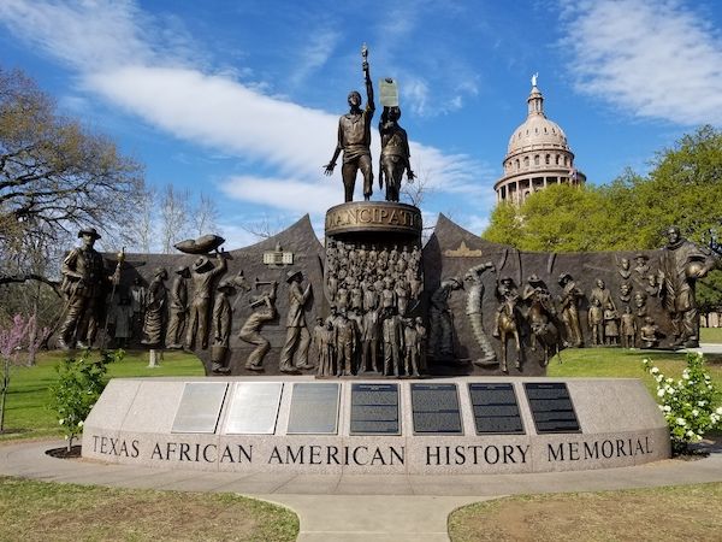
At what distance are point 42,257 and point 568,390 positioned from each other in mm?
24502

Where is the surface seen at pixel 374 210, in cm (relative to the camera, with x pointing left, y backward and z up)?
(-31, -1256, 134)

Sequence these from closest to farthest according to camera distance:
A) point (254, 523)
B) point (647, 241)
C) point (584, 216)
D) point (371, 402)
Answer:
point (254, 523)
point (371, 402)
point (647, 241)
point (584, 216)

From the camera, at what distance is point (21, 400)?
74.4 feet

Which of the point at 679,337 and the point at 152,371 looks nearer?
the point at 679,337

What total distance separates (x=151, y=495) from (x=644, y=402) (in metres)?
8.44

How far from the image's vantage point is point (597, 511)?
22.3 feet

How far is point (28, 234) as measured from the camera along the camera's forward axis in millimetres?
25453

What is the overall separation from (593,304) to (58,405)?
12.0 metres

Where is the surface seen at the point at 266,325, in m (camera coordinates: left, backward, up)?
(2.25, -13.59, -1.31)

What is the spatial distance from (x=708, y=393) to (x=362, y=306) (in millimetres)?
6896

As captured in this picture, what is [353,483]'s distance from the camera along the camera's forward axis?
8148mm

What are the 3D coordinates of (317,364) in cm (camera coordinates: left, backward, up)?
(101, -1314, -215)

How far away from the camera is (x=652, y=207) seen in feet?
97.2

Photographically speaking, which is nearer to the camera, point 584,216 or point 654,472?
point 654,472

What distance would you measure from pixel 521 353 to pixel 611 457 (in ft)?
13.8

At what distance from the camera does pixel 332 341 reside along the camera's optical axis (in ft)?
37.7

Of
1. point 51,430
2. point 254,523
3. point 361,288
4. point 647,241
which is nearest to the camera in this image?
point 254,523

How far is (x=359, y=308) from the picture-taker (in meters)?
12.1

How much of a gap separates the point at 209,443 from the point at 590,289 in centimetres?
968

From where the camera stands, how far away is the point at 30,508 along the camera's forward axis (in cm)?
692

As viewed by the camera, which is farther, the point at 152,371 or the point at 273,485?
the point at 152,371

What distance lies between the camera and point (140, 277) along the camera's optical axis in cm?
1348
